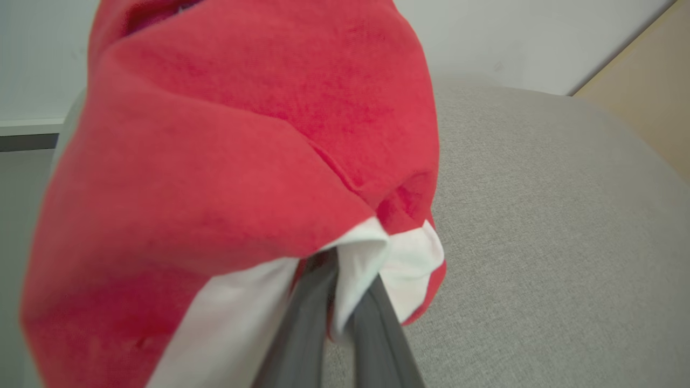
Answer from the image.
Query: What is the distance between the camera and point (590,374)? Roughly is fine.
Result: 6 inches.
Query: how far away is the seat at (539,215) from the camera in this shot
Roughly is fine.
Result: 8 inches.
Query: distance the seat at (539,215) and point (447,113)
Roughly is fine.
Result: 5 inches.
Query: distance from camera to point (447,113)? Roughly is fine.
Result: 11 inches.
